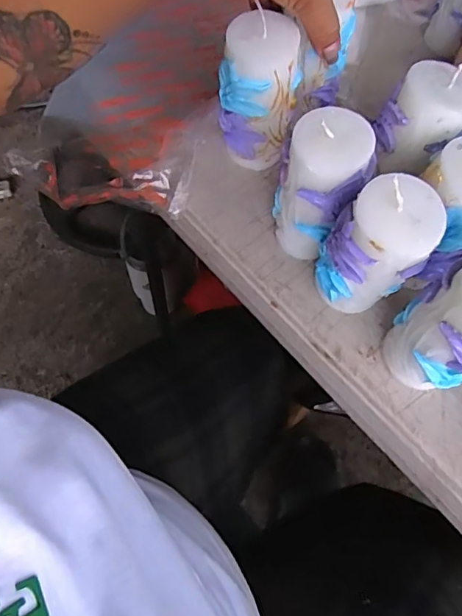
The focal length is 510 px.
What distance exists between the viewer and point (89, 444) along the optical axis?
0.248 m

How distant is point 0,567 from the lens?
181mm

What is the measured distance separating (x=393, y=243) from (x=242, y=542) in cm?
34.5

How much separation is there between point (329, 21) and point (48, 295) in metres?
0.989

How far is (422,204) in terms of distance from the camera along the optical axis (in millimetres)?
260

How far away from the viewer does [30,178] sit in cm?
123.4

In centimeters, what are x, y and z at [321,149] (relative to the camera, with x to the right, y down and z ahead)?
(5.1, -8.9, 28.2)

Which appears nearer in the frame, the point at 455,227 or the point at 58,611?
the point at 58,611

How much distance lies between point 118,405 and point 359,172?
0.950 feet

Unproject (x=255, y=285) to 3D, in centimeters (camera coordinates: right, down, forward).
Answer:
(1.8, -1.7, 36.8)

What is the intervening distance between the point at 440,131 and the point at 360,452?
86.1 centimetres

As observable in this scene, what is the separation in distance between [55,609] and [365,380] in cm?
22.0

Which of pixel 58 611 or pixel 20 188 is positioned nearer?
pixel 58 611

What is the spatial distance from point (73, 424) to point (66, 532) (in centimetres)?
5.6

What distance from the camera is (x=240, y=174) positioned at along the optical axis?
40.1cm

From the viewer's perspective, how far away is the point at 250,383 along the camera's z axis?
520mm

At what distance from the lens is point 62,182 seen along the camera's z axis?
0.384 meters

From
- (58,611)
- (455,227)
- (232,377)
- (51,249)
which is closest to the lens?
(58,611)

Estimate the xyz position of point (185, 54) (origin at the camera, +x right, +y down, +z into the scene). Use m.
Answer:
(-0.040, -0.226, 0.441)

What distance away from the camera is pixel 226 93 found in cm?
33.6

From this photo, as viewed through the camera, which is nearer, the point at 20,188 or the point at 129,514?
the point at 129,514

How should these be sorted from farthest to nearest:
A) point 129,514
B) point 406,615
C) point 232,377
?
point 232,377, point 406,615, point 129,514

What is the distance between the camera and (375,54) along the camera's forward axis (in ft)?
1.535
